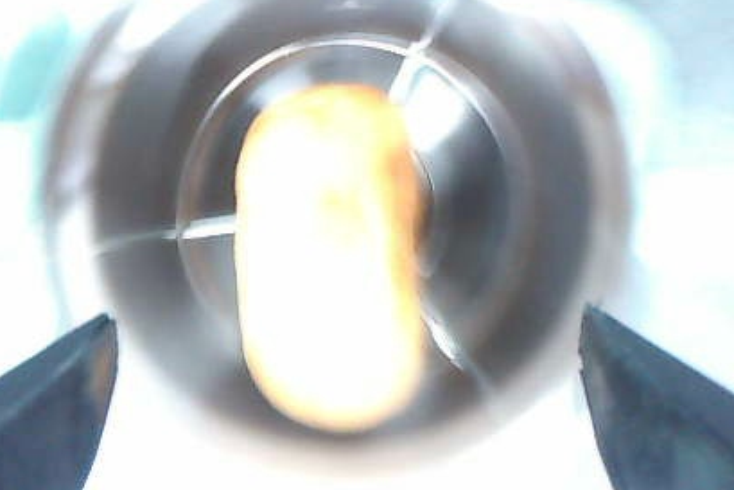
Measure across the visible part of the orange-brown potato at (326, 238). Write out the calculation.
Actual size ≈ 9.8 cm
Endpoints: (320, 85), (335, 431)
Apparent size = sqrt((335 - 320)^2 + (431 - 85)^2) = 346 px
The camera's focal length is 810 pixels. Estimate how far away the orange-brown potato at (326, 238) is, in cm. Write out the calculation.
Distance = focal length * actual size / apparent size = 810 * 9.8 / 346 = 22.9 cm
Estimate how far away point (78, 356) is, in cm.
10.6
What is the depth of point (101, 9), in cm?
22.9
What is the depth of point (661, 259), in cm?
34.8
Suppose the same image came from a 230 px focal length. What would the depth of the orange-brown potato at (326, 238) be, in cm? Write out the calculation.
Distance = focal length * actual size / apparent size = 230 * 9.8 / 346 = 6.5 cm
